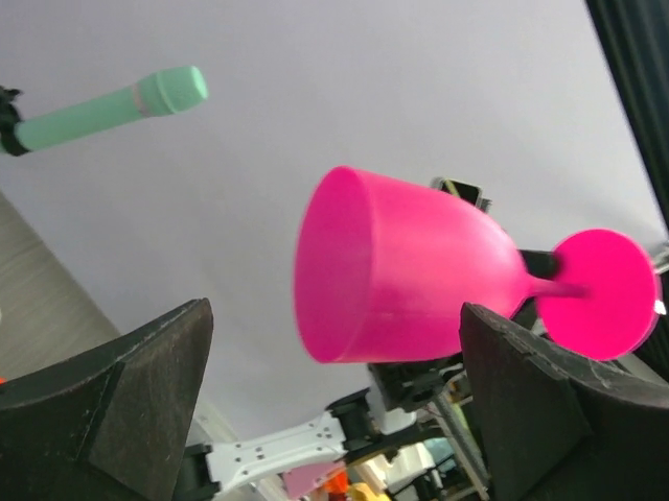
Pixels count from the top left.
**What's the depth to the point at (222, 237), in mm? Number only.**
776

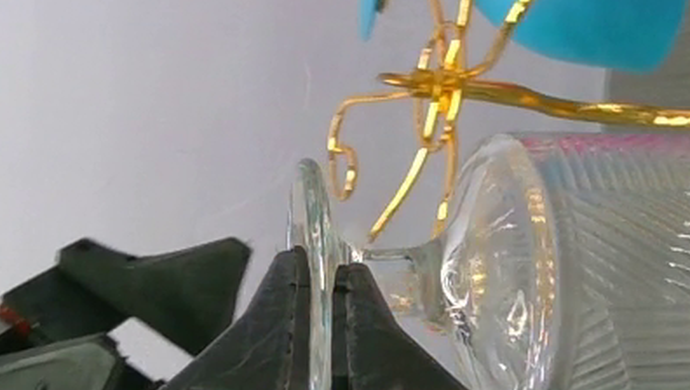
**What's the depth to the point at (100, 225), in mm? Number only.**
734

